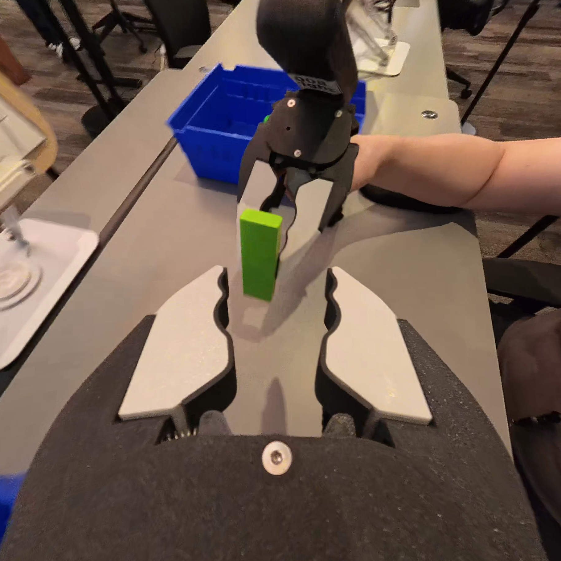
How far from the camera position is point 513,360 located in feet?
1.27

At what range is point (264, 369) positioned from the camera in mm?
306

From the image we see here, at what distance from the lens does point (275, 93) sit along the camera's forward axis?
48.9 cm

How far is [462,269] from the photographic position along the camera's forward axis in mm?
374

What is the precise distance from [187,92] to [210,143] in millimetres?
365

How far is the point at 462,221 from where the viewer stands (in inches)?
16.49

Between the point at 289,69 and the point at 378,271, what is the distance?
0.28 meters

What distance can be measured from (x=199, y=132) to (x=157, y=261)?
0.673 feet

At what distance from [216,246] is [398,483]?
0.38 meters

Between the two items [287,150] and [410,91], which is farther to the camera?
[410,91]

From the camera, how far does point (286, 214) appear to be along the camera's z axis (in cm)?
43.0

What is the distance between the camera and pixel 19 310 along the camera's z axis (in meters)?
0.34

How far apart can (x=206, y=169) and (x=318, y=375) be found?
0.46m

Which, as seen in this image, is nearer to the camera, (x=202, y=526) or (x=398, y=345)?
(x=202, y=526)

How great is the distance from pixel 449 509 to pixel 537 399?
1.457ft

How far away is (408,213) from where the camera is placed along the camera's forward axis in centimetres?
42.9

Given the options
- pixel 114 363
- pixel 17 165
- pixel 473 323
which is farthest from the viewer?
pixel 473 323

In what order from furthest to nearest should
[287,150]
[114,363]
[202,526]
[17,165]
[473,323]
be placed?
[473,323] → [17,165] → [287,150] → [114,363] → [202,526]

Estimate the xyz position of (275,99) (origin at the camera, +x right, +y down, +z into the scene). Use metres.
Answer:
(-0.009, -0.357, 0.497)

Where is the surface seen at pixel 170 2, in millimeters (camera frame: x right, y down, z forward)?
(-431, -1091, 995)

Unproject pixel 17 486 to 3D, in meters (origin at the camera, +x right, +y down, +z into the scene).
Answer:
(-0.208, 0.163, 0.193)

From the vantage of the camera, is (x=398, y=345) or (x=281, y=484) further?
(x=398, y=345)

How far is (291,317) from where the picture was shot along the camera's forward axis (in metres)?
0.34
